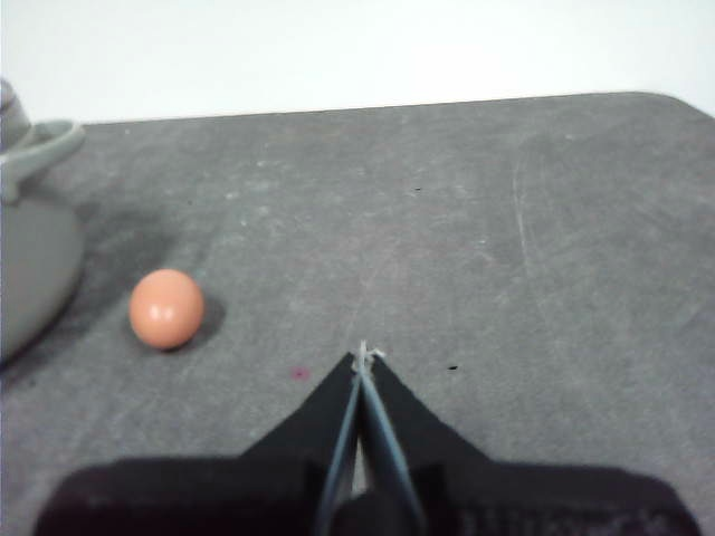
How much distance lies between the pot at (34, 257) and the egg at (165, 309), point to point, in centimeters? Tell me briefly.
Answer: I'd say 8.5 cm.
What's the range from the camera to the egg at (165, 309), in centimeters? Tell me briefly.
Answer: The egg at (165, 309) sits about 29.8 cm away.
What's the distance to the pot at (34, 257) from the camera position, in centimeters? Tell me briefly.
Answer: Close to 30.0 cm.
